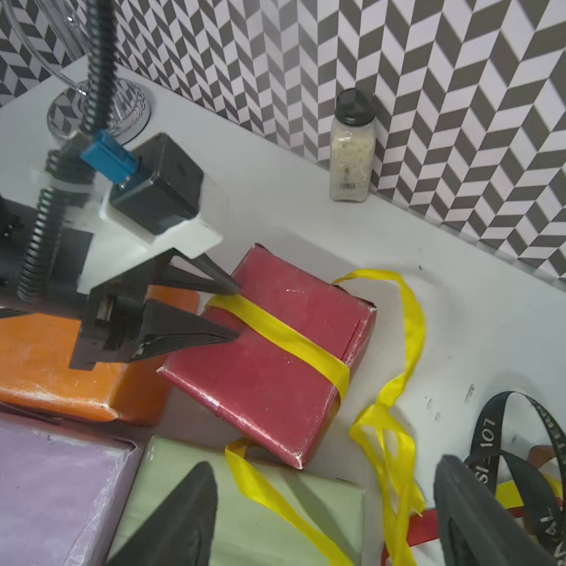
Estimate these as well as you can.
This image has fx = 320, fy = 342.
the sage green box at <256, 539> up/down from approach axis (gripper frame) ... down: 0.153 m
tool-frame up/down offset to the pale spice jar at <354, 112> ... up: 0.095 m
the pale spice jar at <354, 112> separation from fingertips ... 0.354 m
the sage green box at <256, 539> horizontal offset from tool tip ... left: 0.029 m
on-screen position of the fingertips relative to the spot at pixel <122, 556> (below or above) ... above
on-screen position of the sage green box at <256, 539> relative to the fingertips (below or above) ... below
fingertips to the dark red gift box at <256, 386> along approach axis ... 0.133 m
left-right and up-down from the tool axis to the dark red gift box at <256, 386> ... left: 0.034 m / down: 0.091 m
